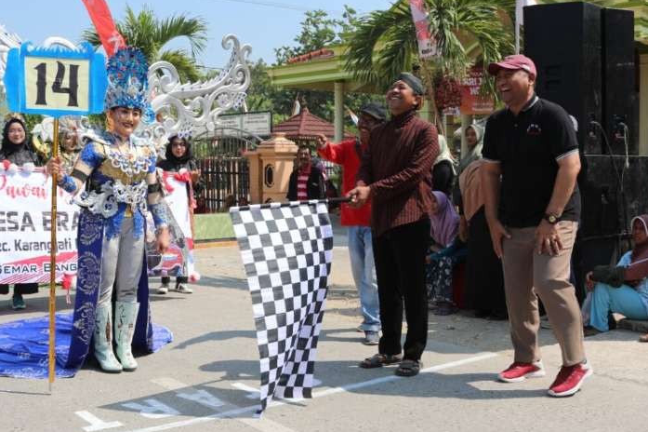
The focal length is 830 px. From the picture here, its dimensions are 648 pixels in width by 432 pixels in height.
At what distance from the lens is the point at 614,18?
7.96 m

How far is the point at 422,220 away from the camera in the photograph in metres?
5.80

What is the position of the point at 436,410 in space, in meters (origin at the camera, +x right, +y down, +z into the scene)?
(0.67, 1.15, 4.99)

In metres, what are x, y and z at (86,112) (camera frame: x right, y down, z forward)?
(-1.57, -0.69, 5.42)

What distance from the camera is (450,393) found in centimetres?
536

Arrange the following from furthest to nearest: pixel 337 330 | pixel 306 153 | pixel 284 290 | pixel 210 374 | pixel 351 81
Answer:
pixel 351 81
pixel 306 153
pixel 337 330
pixel 210 374
pixel 284 290

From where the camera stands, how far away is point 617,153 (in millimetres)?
7910

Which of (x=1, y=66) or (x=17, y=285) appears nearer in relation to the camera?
(x=17, y=285)

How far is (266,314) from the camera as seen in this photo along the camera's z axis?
15.7 feet

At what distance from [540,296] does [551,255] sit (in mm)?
291

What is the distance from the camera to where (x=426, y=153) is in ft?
19.0

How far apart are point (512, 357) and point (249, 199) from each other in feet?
45.1

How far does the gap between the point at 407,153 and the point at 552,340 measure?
90.0 inches

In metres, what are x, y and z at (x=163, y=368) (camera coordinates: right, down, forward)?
(-1.17, 1.10, 6.01)

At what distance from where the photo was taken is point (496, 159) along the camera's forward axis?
5.61 metres

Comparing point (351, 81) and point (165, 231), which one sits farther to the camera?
point (351, 81)

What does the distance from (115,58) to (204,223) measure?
9.68 m

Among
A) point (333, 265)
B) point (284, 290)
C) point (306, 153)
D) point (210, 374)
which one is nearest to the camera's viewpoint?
point (284, 290)

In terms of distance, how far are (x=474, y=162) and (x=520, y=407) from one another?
376 cm

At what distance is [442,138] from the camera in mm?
8570

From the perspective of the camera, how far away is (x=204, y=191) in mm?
20048

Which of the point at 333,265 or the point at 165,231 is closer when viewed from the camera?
the point at 165,231

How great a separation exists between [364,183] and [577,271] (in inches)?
100
